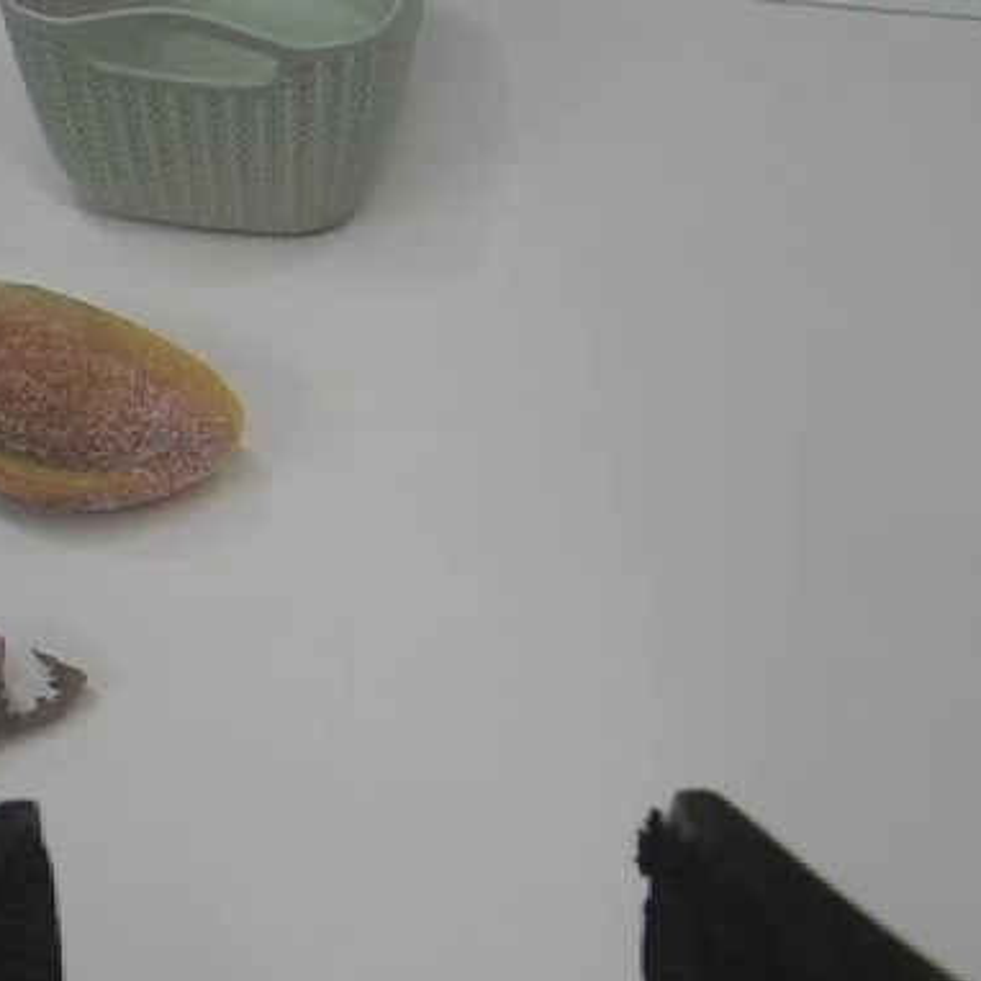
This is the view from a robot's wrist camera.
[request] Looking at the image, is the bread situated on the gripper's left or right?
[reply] left
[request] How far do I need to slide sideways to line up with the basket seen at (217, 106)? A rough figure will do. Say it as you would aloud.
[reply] four centimetres to the left
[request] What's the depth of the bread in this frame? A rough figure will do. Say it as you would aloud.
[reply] thirty-eight centimetres
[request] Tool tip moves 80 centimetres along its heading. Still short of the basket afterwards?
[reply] no
